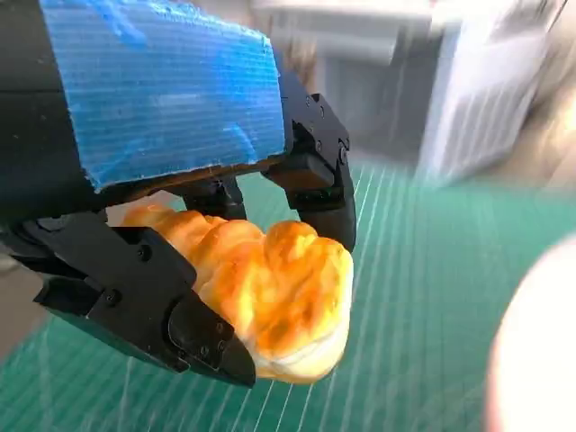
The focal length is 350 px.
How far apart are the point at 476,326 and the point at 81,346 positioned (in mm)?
233

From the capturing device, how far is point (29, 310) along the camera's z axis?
224mm

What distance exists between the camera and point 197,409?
17.3 cm

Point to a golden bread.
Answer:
(271, 292)

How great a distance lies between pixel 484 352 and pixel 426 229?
0.368 ft

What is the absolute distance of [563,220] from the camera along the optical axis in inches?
11.55

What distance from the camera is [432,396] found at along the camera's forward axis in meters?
0.176

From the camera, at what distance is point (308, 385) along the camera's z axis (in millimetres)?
182

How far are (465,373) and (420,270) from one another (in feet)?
0.257

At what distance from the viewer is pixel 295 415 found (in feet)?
0.558

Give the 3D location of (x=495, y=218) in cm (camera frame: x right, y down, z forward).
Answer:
(17.7, 0.0, 29.8)

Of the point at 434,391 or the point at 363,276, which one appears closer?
the point at 434,391

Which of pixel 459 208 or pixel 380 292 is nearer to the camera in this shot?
pixel 380 292

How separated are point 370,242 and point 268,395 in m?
0.142

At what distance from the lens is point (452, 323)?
0.212 meters

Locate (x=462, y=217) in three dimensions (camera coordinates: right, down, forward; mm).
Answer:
(149, -1, 299)

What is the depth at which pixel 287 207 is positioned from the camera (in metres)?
0.320

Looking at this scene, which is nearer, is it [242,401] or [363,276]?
[242,401]
